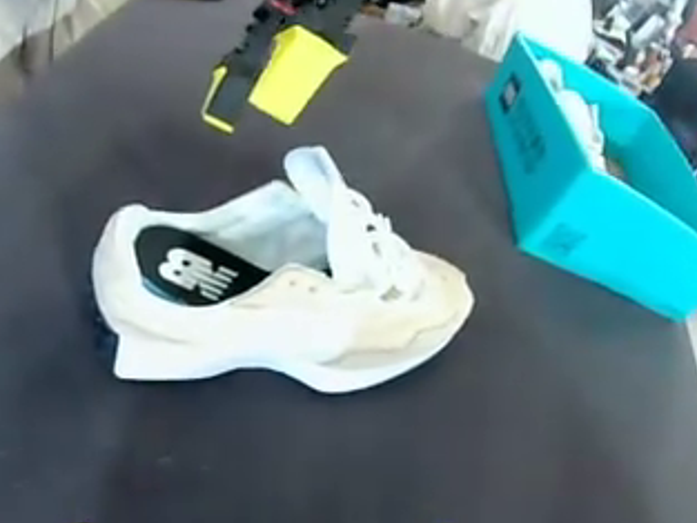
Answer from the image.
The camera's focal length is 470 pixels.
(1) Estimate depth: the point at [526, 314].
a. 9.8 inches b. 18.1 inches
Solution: b.
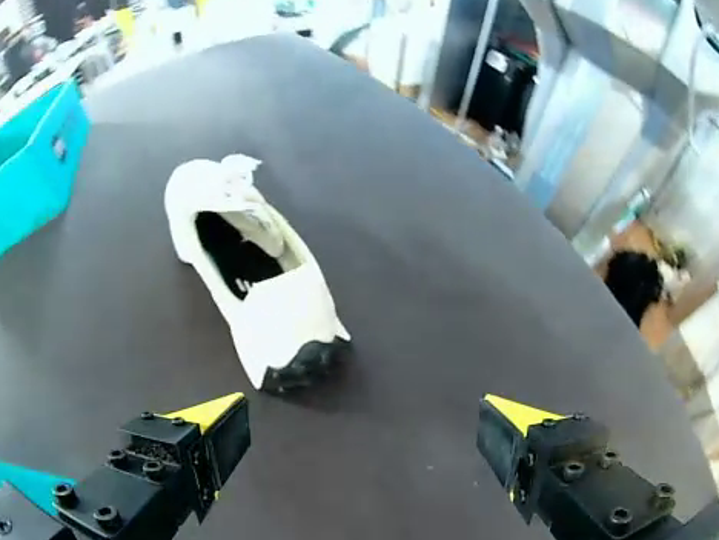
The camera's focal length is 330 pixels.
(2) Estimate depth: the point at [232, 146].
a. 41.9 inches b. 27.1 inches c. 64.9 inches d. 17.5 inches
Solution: d.
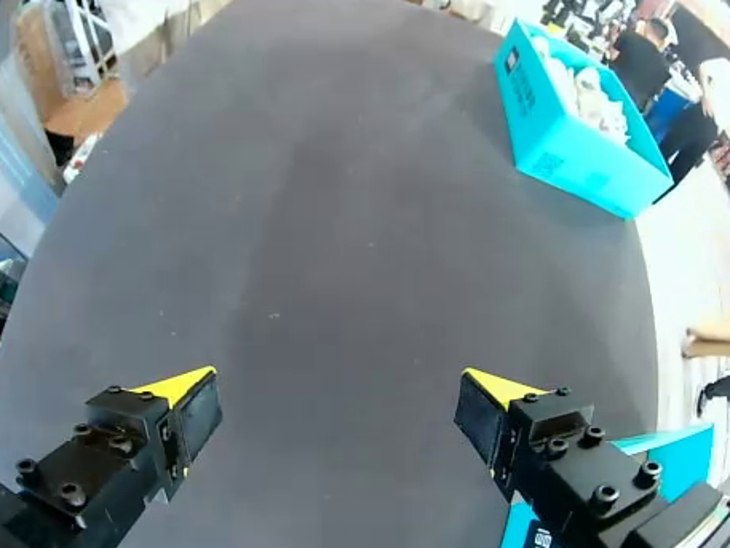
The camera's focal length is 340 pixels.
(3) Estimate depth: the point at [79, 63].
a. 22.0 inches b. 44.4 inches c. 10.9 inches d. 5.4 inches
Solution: b.
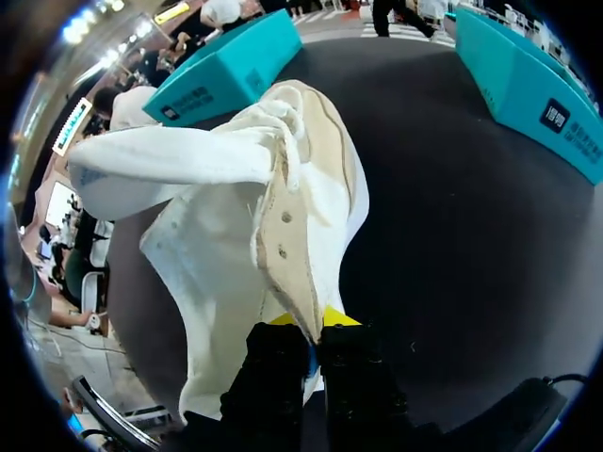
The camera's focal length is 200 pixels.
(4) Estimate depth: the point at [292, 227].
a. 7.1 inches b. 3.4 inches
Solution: b.
